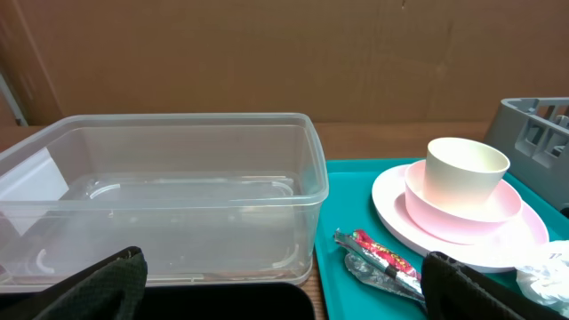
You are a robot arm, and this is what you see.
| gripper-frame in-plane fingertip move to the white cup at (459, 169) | Right by 171 millimetres, down by 59 millimetres |
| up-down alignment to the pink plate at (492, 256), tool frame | Down by 136 millimetres |
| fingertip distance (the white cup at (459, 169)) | 255 millimetres |
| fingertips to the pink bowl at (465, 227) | 261 millimetres |
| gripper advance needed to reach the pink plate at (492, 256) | 141 millimetres |
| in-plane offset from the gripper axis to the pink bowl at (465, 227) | Right by 178 millimetres, down by 111 millimetres |
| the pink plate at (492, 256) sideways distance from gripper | Right by 205 millimetres |
